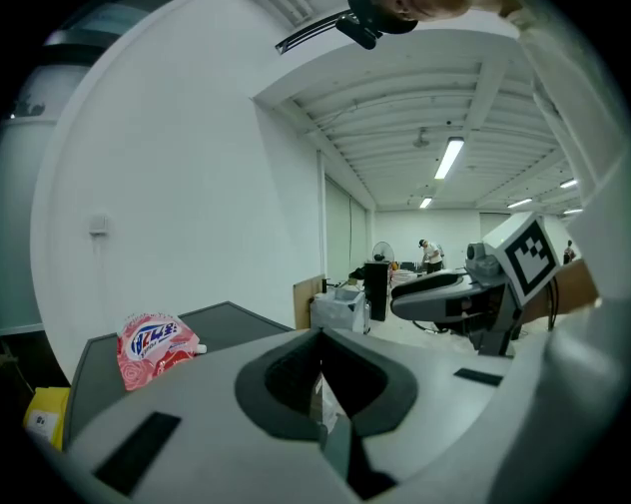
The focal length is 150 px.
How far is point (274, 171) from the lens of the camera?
1.25m

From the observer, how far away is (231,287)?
93.7 cm

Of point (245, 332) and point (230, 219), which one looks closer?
point (245, 332)

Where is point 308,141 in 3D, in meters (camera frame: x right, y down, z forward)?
(-0.103, -1.452, 1.715)

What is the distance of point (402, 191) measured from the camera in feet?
12.72

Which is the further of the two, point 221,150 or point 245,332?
point 221,150

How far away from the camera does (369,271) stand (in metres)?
2.58

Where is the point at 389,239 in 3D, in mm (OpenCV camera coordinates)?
(2756, -486, 5232)

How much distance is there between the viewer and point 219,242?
0.86 meters

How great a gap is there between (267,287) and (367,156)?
8.859ft

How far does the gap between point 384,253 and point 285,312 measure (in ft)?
10.74

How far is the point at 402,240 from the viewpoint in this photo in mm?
5052

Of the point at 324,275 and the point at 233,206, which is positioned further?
the point at 324,275

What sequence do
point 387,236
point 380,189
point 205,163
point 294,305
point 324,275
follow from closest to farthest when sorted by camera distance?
point 205,163 < point 294,305 < point 324,275 < point 380,189 < point 387,236

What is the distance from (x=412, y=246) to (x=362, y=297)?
14.581ft

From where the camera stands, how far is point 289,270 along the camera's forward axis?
4.817 feet

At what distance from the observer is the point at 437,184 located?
308.0 centimetres

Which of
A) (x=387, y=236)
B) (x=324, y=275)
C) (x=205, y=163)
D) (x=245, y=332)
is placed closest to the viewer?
(x=245, y=332)

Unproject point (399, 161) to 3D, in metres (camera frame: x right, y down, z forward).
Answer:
(1.602, -1.744, 2.398)

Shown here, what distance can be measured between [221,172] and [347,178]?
251.0 cm

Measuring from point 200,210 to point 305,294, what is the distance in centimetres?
128.8

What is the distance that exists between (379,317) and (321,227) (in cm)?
191.5

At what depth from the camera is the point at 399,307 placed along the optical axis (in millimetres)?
149
